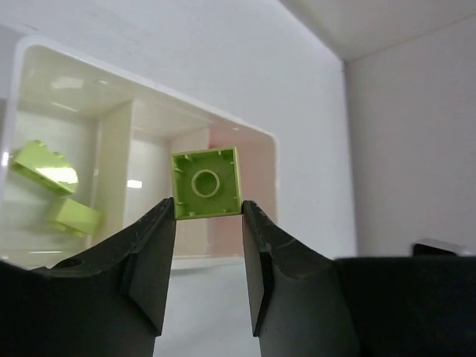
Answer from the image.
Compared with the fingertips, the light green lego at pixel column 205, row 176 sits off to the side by 0.004m to the left.
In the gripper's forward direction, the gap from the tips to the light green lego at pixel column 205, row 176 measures 0.012m.
